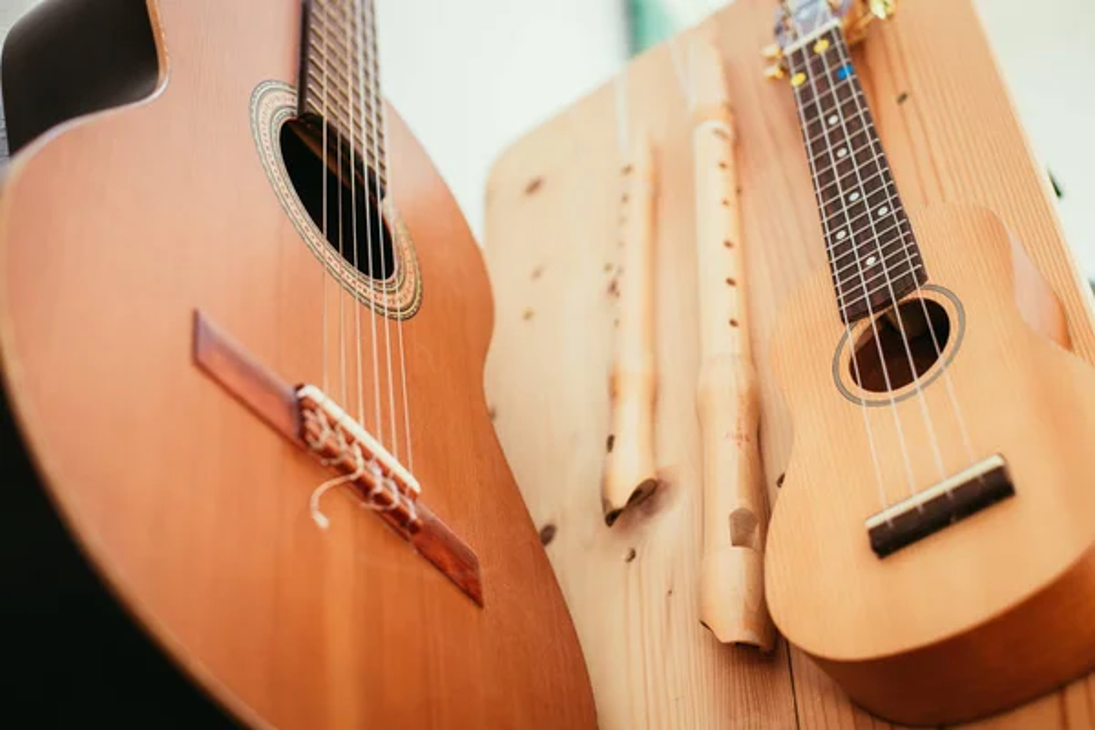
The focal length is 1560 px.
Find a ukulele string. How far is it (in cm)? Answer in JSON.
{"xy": [862, 278], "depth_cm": 103.3}
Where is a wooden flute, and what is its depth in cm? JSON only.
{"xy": [725, 378], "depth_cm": 111.2}
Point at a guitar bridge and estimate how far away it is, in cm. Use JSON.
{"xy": [940, 506], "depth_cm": 89.4}
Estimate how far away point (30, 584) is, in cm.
74.5
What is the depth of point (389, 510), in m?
0.890
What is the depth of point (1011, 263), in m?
0.961
